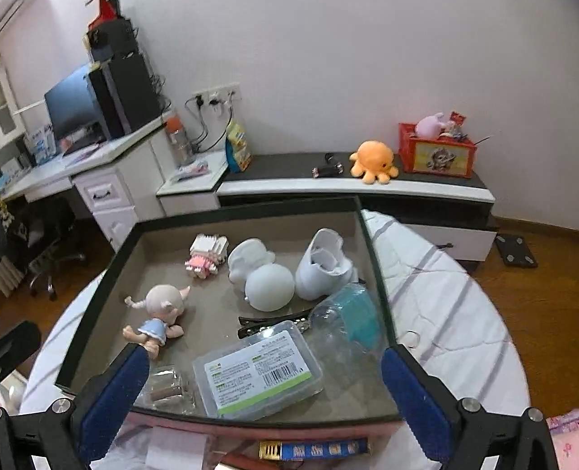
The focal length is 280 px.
Between the low cabinet seen at (359, 185) and the striped sheet seen at (449, 302), the more distant from the lens is the low cabinet.
In terms of distance to the camera, between the battery seen at (314, 449) and the doll seen at (158, 320) the larger belongs to the doll.
Of the red crate seen at (436, 153) and the white card seen at (176, 455), the more remote from the camera is the red crate.
Between the orange octopus seen at (372, 160) and the teal cap seen at (352, 320), the greater distance from the camera belongs to the orange octopus.
The distance from the red crate seen at (436, 153) to the orange octopus seen at (372, 160) is 30cm.
